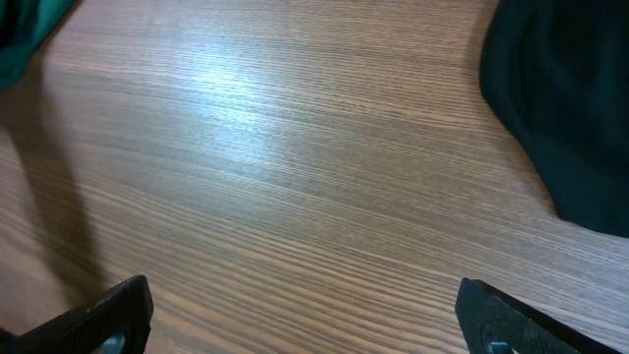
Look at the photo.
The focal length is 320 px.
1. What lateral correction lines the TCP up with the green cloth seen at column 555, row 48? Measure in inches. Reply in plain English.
Lining my fingers up with the green cloth seen at column 555, row 48 takes a sideways move of 6.3 inches right.
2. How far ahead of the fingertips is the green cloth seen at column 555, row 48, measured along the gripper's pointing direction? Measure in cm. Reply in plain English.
The along-axis distance from the fingertips to the green cloth seen at column 555, row 48 works out to 15.4 centimetres.
